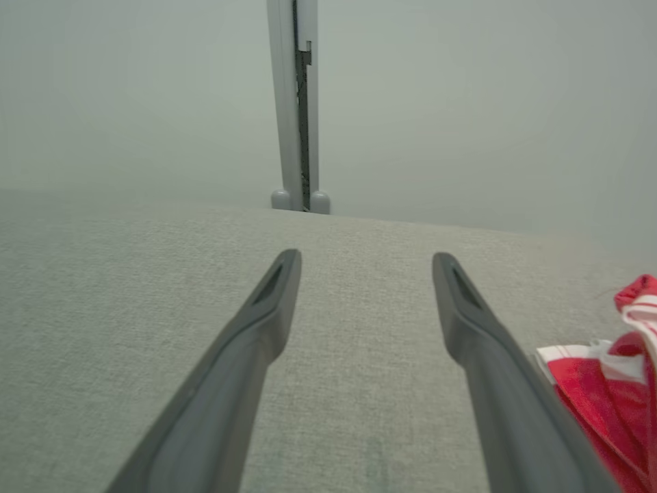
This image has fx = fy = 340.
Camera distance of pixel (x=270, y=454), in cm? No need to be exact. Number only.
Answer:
16
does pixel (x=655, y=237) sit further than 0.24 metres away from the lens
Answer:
Yes.
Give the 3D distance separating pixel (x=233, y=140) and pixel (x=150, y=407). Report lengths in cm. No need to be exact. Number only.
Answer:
53
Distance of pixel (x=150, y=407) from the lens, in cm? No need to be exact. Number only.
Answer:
18
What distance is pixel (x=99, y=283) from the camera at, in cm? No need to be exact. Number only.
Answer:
27
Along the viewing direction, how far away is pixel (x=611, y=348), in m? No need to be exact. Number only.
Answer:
0.17
